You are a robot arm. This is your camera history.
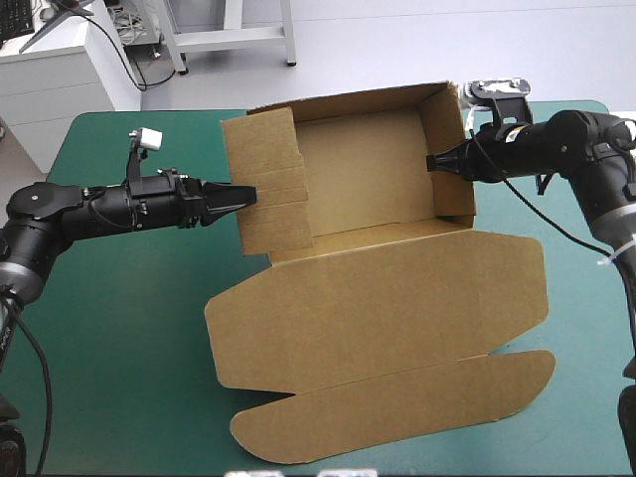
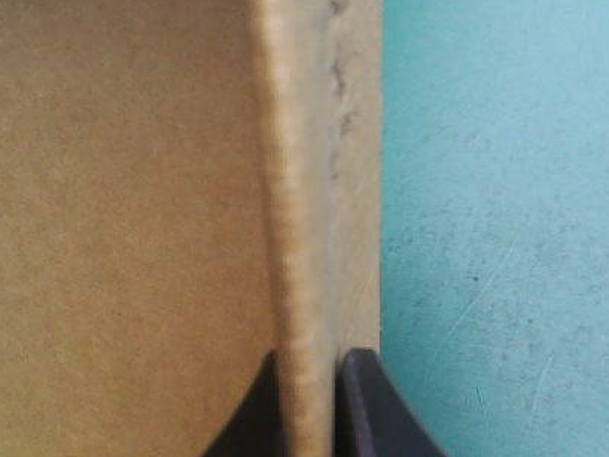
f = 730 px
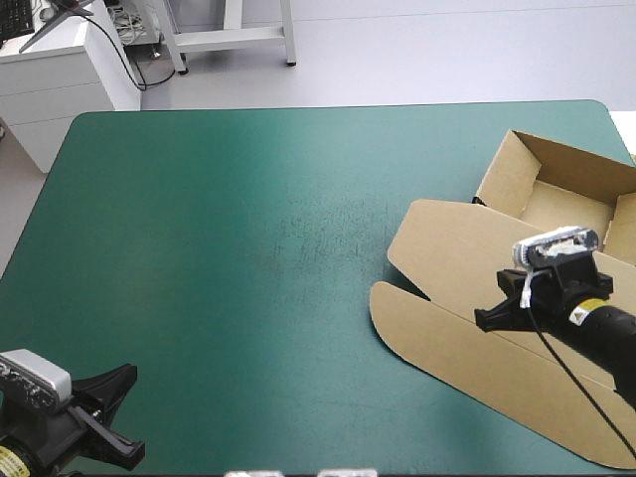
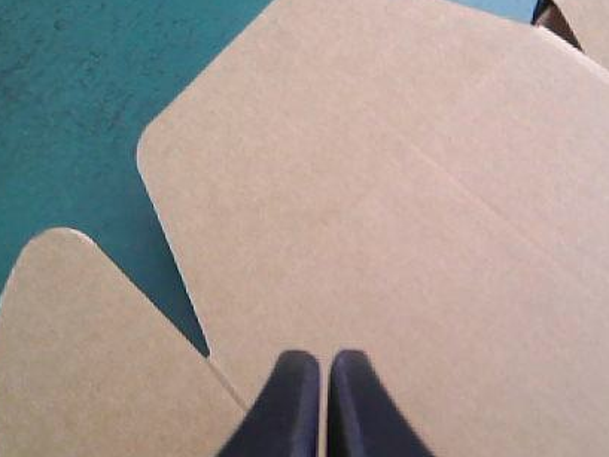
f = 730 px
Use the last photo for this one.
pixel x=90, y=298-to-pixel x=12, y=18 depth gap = 9.2 cm
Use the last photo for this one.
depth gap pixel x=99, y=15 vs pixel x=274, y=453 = 34.3 cm
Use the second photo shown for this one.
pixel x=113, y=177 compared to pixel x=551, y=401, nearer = pixel x=113, y=177
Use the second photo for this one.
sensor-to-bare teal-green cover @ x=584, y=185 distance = 36.2 cm
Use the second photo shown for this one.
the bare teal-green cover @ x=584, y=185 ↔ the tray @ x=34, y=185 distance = 27.4 cm
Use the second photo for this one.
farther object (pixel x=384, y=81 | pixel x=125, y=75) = pixel x=384, y=81
